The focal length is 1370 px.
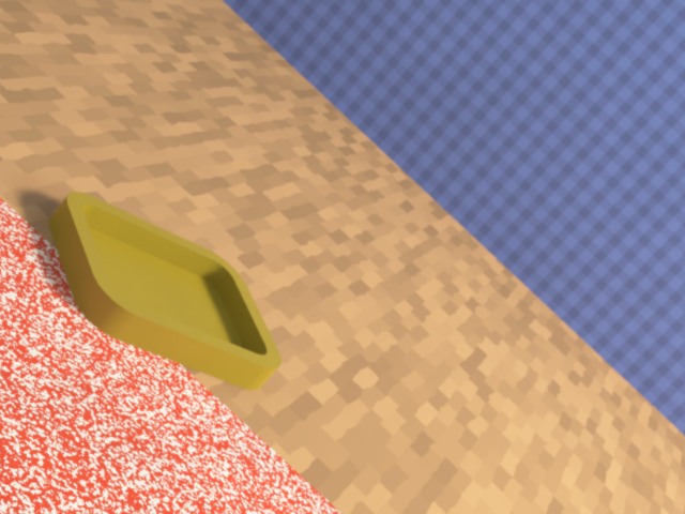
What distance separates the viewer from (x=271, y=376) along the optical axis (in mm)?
612

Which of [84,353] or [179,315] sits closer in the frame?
[84,353]

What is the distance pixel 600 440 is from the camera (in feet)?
2.879

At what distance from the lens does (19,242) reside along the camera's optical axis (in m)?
0.547

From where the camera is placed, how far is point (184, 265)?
62.7 centimetres

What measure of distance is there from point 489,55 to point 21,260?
571mm

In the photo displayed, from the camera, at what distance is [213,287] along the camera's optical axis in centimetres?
63.5

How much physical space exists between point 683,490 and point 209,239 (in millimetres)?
410

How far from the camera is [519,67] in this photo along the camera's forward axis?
1.029 m

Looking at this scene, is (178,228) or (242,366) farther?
(178,228)

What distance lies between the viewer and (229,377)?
57.6 cm

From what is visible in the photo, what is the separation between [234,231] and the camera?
71.8cm

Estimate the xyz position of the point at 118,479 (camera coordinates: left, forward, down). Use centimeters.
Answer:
(7.6, 46.5, 7.5)

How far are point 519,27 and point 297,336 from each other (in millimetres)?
442

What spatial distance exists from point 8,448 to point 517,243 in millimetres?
661

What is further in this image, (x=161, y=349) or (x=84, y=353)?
(x=161, y=349)

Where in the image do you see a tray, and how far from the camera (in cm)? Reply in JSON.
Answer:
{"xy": [162, 289], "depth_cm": 59.6}

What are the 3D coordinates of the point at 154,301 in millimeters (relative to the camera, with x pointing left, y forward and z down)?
(80, 582, 19)
